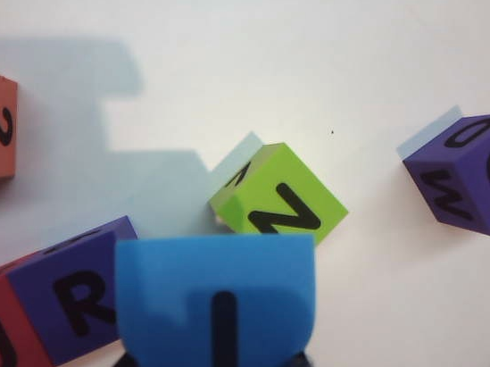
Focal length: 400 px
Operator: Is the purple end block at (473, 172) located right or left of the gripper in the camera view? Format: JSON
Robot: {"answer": "right"}
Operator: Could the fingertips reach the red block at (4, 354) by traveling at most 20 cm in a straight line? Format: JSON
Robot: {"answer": true}
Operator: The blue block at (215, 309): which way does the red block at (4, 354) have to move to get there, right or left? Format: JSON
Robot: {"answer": "right"}
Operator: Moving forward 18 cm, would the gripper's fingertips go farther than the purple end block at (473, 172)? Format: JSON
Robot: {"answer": true}
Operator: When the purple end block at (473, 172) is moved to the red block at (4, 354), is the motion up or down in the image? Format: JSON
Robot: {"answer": "down"}
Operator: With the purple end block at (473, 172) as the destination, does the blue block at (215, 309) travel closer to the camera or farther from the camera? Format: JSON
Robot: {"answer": "farther"}
